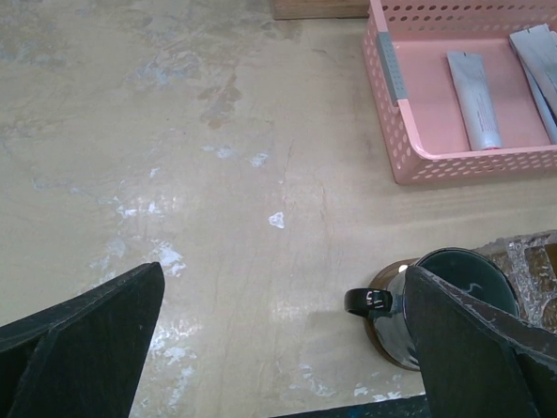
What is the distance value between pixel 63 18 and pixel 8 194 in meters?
0.215

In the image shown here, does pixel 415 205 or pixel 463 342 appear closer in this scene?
pixel 463 342

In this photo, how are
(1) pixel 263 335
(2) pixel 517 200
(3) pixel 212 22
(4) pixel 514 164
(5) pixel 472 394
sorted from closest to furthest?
1. (5) pixel 472 394
2. (1) pixel 263 335
3. (4) pixel 514 164
4. (2) pixel 517 200
5. (3) pixel 212 22

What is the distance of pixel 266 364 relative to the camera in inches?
14.51

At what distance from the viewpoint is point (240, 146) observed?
1.431 ft

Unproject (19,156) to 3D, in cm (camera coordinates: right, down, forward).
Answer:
(-25.5, -5.2, 41.3)

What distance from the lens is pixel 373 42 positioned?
43.5 cm

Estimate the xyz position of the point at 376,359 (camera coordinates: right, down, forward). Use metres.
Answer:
(0.093, 0.142, 0.377)

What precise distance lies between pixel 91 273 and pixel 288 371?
0.202 meters

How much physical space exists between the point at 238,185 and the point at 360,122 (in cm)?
15.9

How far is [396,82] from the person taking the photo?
1.241ft

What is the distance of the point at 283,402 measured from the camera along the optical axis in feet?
1.179

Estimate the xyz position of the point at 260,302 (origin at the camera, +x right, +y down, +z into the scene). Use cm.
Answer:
(-1.6, 8.9, 38.6)

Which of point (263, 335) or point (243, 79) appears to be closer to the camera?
point (263, 335)

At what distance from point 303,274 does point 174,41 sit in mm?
305

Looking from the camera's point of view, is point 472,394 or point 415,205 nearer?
point 472,394

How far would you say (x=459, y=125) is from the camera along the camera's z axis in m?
0.467

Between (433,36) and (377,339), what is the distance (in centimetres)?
37.7

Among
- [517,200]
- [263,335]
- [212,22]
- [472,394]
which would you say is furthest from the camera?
[212,22]

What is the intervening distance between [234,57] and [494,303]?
0.372m

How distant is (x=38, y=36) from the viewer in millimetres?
459

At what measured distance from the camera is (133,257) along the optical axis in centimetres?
39.0

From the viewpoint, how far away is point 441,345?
0.105 m
